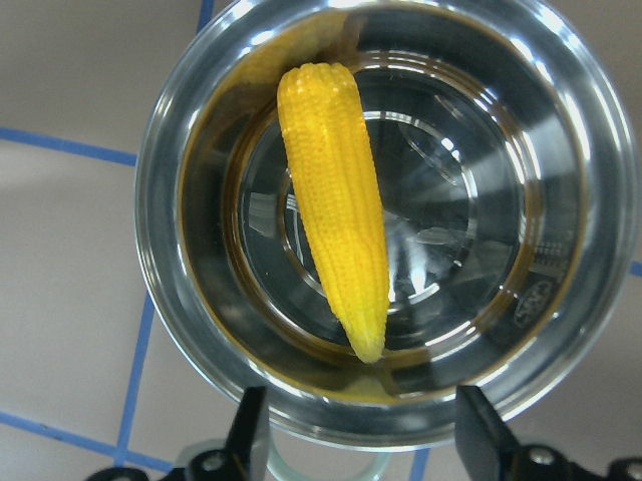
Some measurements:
Sideways distance, fingertips to the corn seen at (331, 164) in inches?
Answer: The lateral move that lines the hand up with the corn seen at (331, 164) is 0.3 inches to the left.
Along the approach direction, how far is the corn seen at (331, 164) past the fingertips in inches?
Answer: The axial distance from the jaws to the corn seen at (331, 164) is 4.1 inches.
In the camera on the hand, the corn seen at (331, 164) is how much up or down from the gripper center line in inches?
Answer: Seen from the wrist camera, the corn seen at (331, 164) sits off the gripper axis vertically, at 3.5 inches up.
